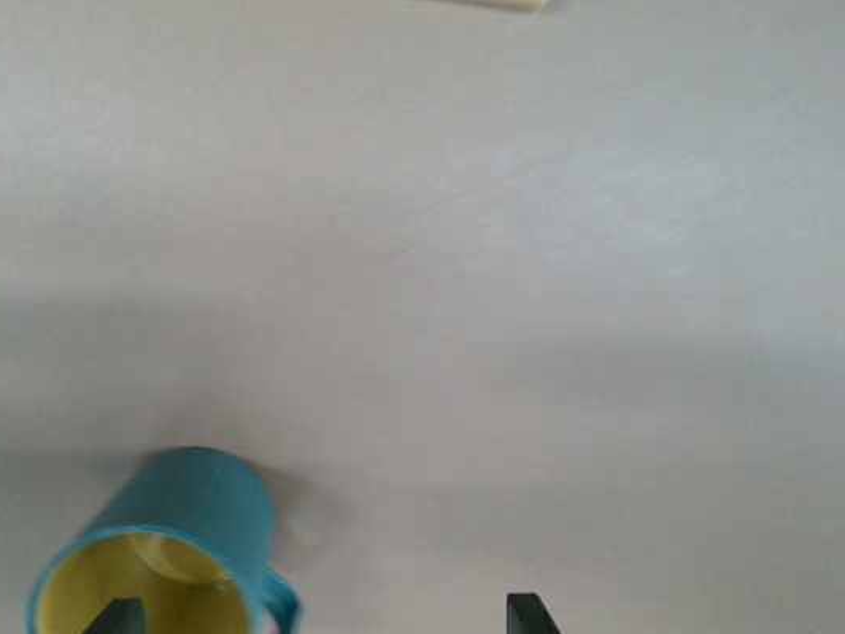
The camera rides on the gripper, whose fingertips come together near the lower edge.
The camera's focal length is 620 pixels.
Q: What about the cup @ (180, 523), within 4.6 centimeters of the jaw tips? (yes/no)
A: no
